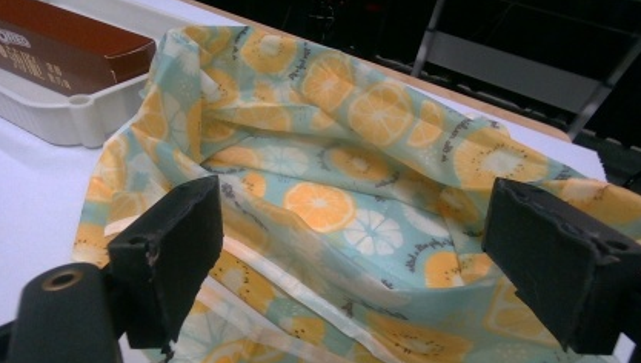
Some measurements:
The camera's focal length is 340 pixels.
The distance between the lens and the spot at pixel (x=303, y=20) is 173.4 centimetres.
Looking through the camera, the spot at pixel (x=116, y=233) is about 18.0 centimetres away.
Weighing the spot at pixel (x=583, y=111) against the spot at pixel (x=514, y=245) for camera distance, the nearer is the spot at pixel (x=514, y=245).
